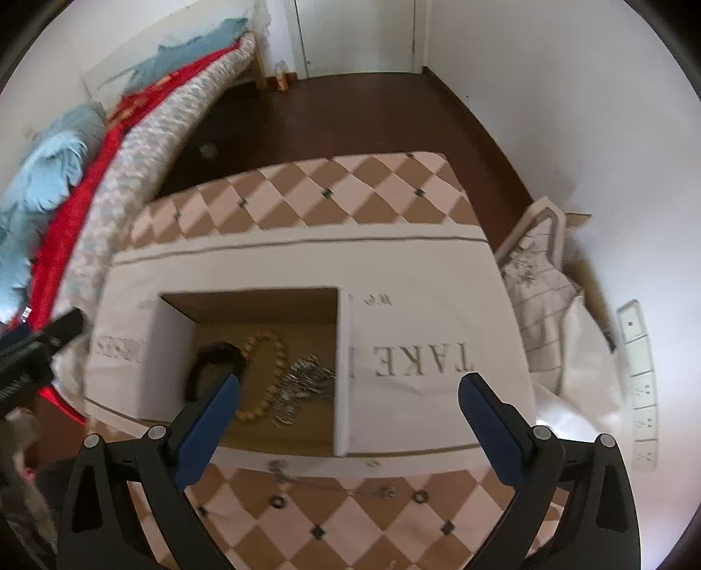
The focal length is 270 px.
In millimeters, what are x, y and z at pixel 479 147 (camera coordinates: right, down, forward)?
(642, -742, 1064)

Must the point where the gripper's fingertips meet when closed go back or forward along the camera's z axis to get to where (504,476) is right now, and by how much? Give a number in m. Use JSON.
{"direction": "back", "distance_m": 0.066}

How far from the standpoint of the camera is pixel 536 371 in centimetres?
47.9

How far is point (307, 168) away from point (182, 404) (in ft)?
1.140

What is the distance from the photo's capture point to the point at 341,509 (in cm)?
18.9

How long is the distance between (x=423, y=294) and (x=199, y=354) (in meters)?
0.231

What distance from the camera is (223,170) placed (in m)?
1.081

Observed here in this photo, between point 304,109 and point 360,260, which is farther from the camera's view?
point 304,109

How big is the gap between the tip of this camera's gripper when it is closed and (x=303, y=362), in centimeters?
12.5

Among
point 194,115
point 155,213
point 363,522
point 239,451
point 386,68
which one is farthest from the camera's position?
point 386,68

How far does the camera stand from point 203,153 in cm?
112.2

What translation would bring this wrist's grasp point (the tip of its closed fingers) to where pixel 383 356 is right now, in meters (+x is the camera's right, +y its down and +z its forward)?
(0.032, 0.018, 0.118)

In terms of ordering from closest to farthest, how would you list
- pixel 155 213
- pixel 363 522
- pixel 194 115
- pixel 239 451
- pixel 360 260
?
pixel 363 522 → pixel 239 451 → pixel 360 260 → pixel 155 213 → pixel 194 115

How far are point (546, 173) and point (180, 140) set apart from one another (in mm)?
1182

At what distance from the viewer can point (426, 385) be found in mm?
233

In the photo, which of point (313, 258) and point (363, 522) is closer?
point (363, 522)

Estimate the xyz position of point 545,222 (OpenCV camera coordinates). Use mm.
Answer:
(439, -170, 467)

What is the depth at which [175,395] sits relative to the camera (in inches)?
8.62

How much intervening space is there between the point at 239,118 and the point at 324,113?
0.558 meters

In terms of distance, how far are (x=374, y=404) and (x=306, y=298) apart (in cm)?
11.2

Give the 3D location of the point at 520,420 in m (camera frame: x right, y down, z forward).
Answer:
(0.057, 0.040, 0.069)

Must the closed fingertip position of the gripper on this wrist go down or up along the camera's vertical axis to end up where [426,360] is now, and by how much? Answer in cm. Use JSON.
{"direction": "down", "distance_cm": 2.2}

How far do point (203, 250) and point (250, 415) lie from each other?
0.710ft

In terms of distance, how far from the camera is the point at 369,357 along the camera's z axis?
247mm

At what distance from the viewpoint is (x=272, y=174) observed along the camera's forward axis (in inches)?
14.25

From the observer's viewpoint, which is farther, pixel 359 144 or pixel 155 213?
pixel 359 144

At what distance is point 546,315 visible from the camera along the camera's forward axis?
485mm
